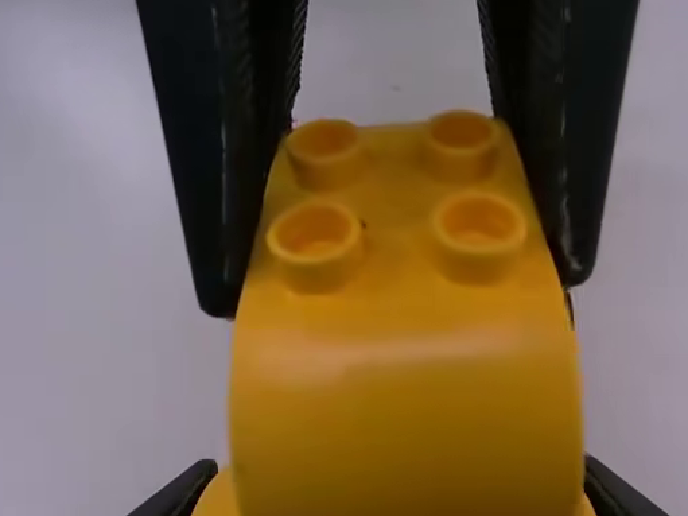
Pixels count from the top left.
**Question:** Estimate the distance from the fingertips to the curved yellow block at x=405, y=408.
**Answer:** roughly 4.9 cm

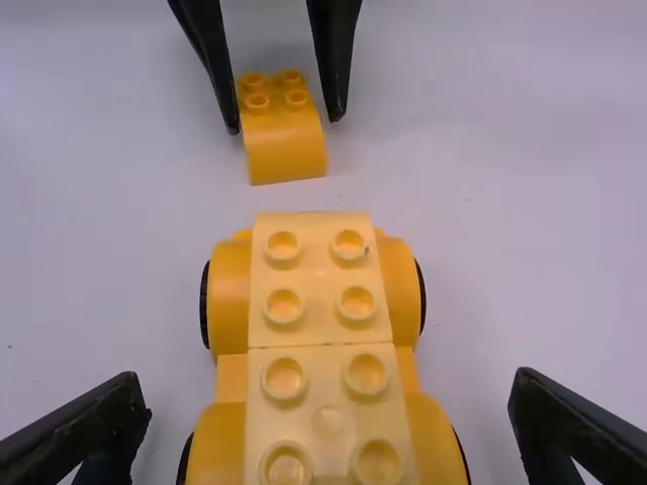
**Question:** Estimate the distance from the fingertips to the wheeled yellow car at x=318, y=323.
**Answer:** roughly 1.9 cm

